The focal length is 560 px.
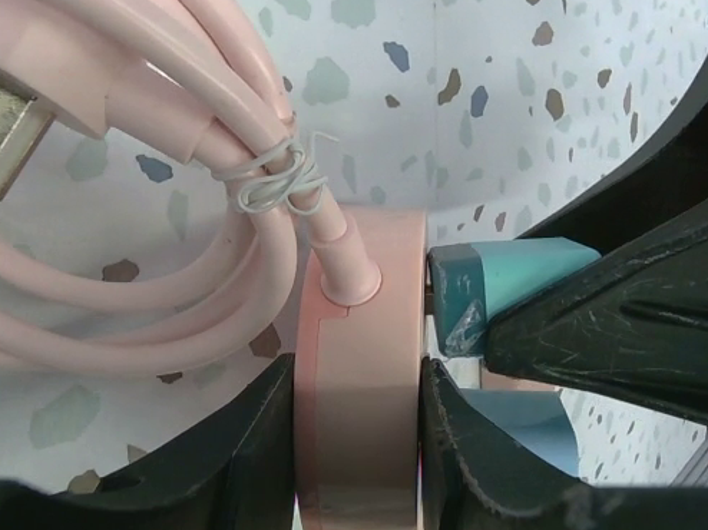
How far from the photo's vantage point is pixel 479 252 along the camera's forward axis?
146 mm

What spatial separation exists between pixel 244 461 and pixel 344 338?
0.140ft

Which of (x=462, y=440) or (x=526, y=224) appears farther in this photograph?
(x=526, y=224)

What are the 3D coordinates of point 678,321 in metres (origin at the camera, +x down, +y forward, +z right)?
(0.014, 0.129, 0.078)

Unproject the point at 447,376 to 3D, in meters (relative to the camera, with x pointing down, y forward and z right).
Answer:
(0.025, 0.126, 0.021)

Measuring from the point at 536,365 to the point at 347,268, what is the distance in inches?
2.24

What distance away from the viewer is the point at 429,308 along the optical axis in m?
0.149

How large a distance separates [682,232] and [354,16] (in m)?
0.139

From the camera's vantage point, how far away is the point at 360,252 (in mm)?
120

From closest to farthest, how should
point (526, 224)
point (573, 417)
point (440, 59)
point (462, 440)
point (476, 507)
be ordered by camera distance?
point (476, 507) → point (462, 440) → point (440, 59) → point (526, 224) → point (573, 417)

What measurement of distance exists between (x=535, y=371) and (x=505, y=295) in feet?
0.068

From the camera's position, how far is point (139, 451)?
176 millimetres

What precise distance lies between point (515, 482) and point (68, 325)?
13.1 centimetres

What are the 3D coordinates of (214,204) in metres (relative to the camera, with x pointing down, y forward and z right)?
(-0.019, 0.180, -0.044)

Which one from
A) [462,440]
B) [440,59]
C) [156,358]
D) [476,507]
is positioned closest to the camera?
[476,507]

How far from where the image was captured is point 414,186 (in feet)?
0.789

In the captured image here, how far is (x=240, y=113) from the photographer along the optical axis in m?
0.090

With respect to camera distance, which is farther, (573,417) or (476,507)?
(573,417)

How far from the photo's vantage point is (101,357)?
0.419 ft

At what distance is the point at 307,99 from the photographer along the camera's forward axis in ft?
0.647

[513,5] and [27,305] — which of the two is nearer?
[27,305]

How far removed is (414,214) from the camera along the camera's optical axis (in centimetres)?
14.8

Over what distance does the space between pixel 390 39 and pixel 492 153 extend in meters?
0.085
